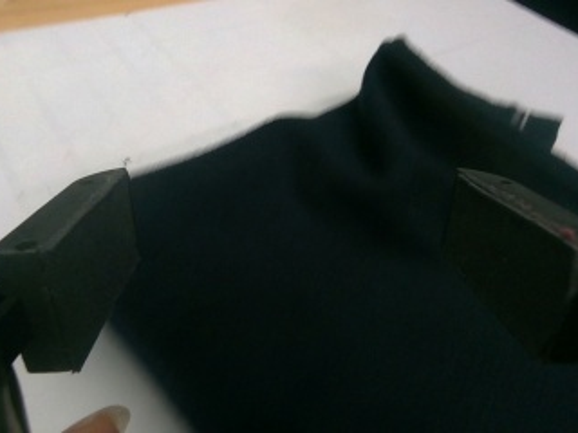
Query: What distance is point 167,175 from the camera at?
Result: 17.9 centimetres.
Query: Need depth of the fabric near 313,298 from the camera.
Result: 16.6 centimetres.
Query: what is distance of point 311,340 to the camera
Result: 15.5 centimetres.
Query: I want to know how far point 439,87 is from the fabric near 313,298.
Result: 14.1 centimetres.
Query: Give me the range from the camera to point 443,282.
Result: 18.2 centimetres.
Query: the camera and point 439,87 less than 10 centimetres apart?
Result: No.
